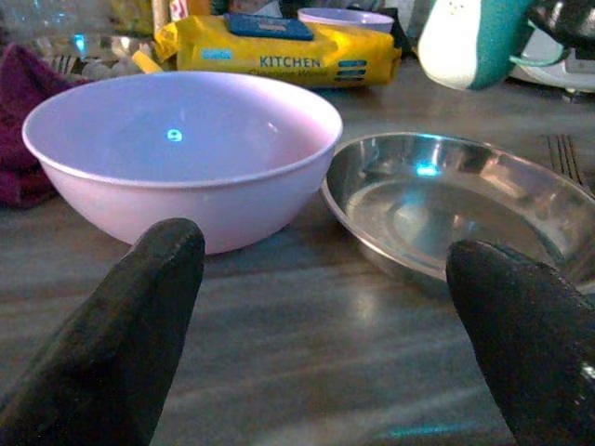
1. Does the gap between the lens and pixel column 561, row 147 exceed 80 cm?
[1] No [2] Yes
[1] No
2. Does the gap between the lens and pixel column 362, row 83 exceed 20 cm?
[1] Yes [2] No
[1] Yes
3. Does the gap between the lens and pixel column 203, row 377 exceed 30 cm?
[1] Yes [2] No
[2] No
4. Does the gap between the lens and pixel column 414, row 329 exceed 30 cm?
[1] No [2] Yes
[1] No
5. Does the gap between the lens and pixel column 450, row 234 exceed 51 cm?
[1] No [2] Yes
[1] No
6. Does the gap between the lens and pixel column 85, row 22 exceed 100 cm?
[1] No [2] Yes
[1] No
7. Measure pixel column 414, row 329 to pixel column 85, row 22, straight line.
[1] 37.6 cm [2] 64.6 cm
[2] 64.6 cm
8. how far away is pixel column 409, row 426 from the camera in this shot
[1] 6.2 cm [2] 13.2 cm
[2] 13.2 cm
